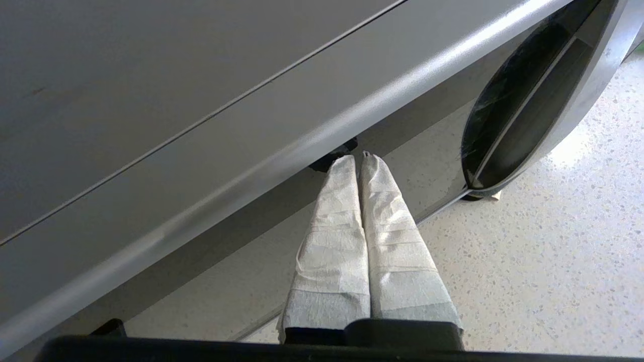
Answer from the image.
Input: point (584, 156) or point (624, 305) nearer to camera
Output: Point (624, 305) is the nearer one.
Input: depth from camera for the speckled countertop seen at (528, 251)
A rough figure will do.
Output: Its depth is about 0.33 m.
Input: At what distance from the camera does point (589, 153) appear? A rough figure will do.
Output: Looks like 0.36 m.
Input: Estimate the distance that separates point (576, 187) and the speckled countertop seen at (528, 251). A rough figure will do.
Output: It's about 0.09 m.
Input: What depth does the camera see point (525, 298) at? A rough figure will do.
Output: Estimated at 0.32 m.
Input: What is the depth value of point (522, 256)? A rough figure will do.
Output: Somewhere near 0.33 m.
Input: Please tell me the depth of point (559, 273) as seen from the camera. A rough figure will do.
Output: It's 0.32 m away.
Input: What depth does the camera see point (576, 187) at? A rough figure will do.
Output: The camera is 0.35 m from point (576, 187).
